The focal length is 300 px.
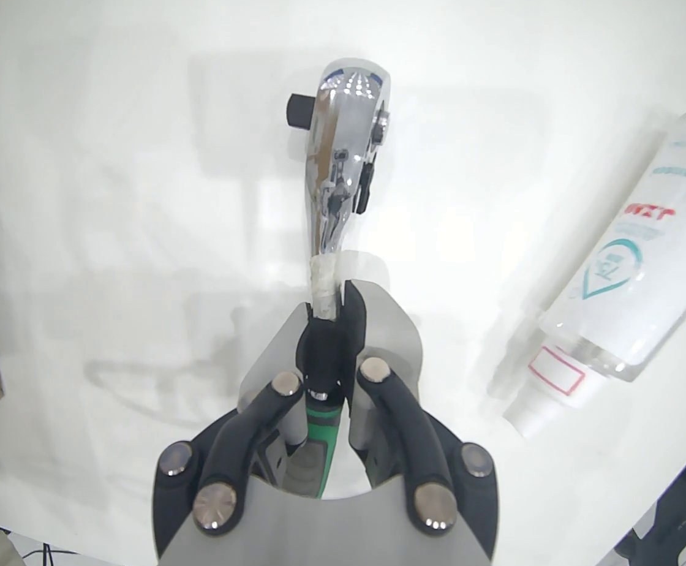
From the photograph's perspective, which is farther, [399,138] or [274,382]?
[399,138]

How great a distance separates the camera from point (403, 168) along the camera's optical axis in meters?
0.12

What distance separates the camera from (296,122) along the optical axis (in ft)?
0.30

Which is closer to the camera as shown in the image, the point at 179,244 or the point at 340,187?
the point at 340,187

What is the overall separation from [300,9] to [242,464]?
14.4 centimetres

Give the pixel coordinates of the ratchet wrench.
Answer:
[343, 169]

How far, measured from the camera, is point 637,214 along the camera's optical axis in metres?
0.10

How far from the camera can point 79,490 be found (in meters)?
0.19

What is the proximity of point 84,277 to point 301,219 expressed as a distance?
0.11m

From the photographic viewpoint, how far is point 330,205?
0.09 meters

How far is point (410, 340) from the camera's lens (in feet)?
0.32

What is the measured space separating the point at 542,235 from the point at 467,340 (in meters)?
0.06

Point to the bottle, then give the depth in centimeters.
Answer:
[634, 263], 10.0 centimeters

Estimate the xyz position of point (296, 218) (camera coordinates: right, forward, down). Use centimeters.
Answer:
(-2.1, 12.7, -2.7)

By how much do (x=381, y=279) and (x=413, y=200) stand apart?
0.04m

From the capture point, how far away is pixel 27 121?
115 mm

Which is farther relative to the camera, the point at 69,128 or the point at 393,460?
the point at 69,128

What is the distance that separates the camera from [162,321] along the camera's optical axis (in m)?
0.14

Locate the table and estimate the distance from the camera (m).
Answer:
(138, 149), 0.119 m

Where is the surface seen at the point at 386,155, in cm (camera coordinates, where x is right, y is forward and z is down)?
(1.7, 11.8, -5.1)
